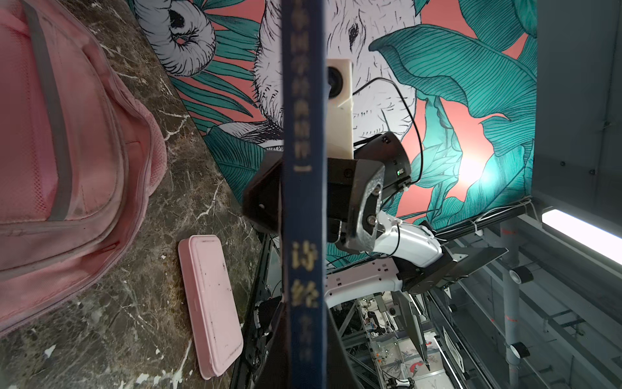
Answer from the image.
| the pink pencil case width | 0.08 m |
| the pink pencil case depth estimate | 0.35 m |
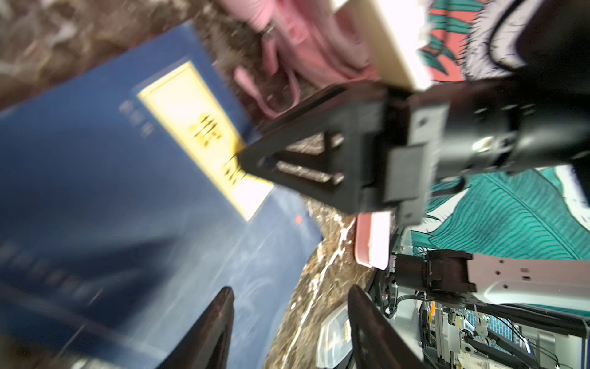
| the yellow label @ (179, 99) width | 0.03 m |
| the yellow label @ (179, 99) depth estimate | 0.12 m |
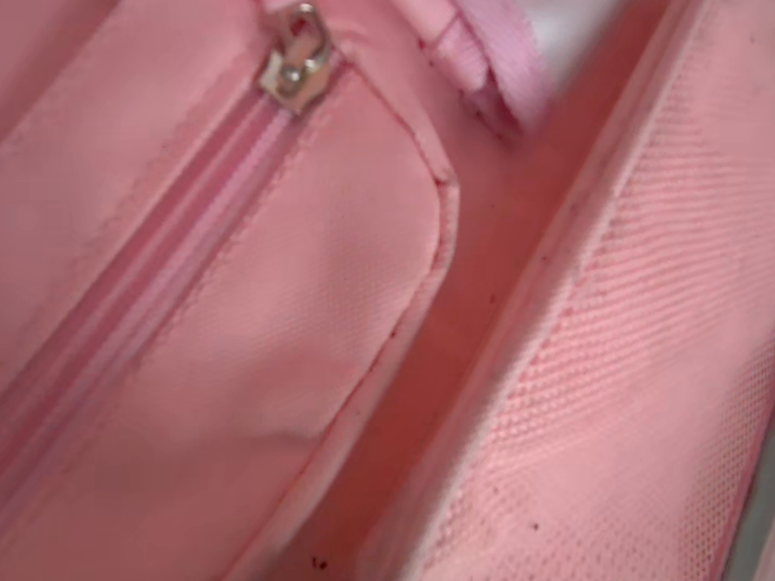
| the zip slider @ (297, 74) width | 0.01 m |
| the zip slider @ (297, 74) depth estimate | 0.09 m |
